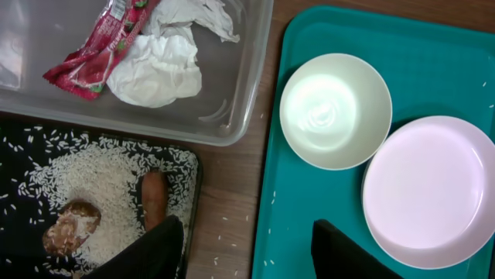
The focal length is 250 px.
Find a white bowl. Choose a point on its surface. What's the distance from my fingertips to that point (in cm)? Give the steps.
Where the fingertips would meet: at (246, 229), depth ≈ 9.5 cm
White bowl: at (336, 104), depth ≈ 30.2 cm
Forward = object depth - fingertip depth = 30.2 - 9.5 = 20.7 cm
Right of the fingertips ≈ 10.6 cm
Down from the fingertips ≈ -7.7 cm
Total distance = √(forward² + right² + down²) = √(20.7² + 10.6² + (-7.7)²) = 24.5 cm
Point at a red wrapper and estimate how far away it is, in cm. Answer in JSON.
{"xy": [80, 76], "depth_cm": 25.3}
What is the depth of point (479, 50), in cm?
31.6
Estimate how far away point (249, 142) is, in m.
0.302
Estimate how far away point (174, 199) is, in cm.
29.6
